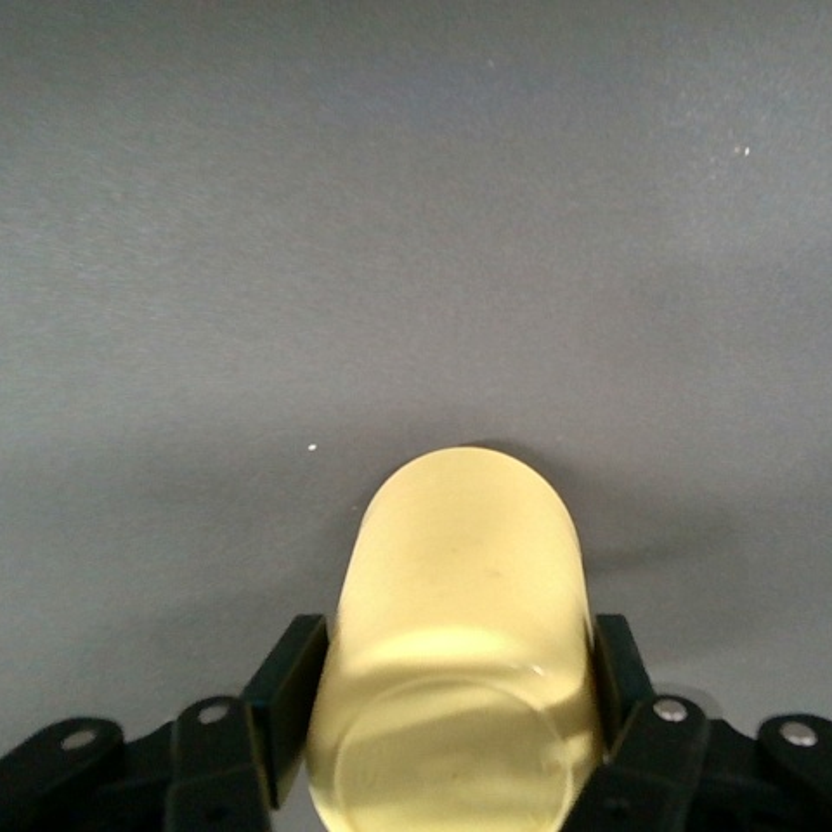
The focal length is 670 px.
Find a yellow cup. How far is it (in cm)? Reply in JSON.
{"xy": [456, 711], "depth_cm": 11.3}
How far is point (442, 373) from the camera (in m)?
0.20
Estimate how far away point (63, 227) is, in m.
0.19
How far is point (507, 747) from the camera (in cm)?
11.4
